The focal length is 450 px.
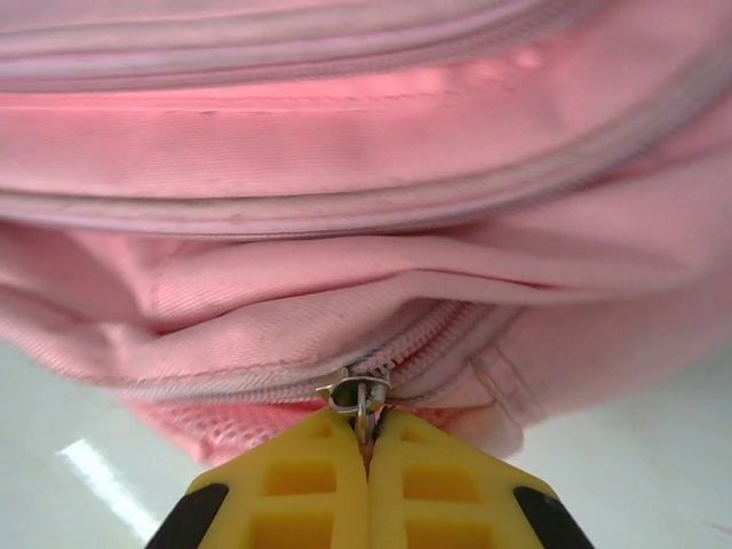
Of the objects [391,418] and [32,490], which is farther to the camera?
[32,490]

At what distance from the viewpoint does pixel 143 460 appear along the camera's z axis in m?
0.205

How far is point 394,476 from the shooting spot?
0.217ft

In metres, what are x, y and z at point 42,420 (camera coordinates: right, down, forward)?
(-0.163, 0.074, 0.226)

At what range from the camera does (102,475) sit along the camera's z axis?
8.39 inches

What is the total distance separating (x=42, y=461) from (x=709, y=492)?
0.285 metres

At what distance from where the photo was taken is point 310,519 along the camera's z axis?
0.192ft

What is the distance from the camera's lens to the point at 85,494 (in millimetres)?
216

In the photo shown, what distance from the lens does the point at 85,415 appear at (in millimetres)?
217

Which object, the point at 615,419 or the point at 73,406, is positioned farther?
the point at 73,406

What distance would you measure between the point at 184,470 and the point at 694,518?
0.630ft

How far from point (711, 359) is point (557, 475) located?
61 mm

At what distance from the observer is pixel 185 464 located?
0.198 metres

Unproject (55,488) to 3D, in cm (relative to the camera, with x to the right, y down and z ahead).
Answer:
(-15.4, 10.7, 22.2)

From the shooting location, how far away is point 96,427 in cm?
21.5

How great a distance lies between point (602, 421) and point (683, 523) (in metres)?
0.037

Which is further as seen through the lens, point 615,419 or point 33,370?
point 33,370

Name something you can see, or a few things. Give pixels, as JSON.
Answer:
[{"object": "student bag", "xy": [343, 137]}]
